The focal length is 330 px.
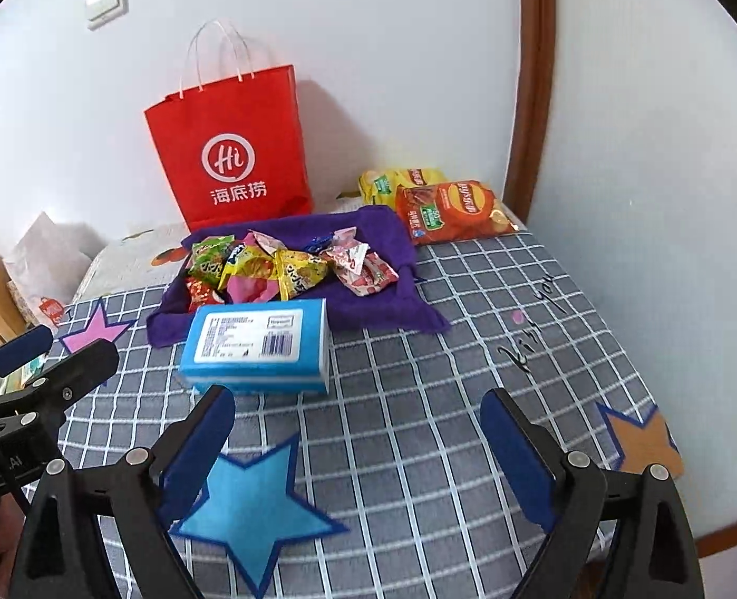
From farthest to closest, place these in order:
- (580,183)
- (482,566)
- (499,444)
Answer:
(580,183) → (482,566) → (499,444)

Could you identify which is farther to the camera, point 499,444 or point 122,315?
point 122,315

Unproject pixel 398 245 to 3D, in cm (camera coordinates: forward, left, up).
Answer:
(45.5, -4.3, 7.6)

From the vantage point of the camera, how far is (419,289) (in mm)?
441

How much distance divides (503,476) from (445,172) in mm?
608

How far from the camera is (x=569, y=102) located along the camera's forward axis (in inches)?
18.02

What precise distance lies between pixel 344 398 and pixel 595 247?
54.1 centimetres

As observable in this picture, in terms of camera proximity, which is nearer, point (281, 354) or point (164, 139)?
point (281, 354)

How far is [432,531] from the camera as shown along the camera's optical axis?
0.759 feet

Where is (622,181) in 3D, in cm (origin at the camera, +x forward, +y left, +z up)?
(40.2, -43.7, 20.1)

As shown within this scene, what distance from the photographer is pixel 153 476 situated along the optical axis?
0.061 meters

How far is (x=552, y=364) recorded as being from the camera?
34.3 centimetres

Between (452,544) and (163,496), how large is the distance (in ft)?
0.872

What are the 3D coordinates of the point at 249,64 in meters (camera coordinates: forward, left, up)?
(0.425, 0.203, 0.409)

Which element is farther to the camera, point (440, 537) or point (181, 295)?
point (181, 295)

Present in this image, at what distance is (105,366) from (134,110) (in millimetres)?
581

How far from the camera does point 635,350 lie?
17.08 inches

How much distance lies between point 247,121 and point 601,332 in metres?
0.588

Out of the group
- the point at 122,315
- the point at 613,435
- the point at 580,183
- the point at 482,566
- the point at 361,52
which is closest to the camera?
the point at 482,566

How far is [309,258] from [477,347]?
9.26 inches

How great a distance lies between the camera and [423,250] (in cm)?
49.5

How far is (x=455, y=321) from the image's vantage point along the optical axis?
397 millimetres

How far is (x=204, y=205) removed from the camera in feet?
1.593
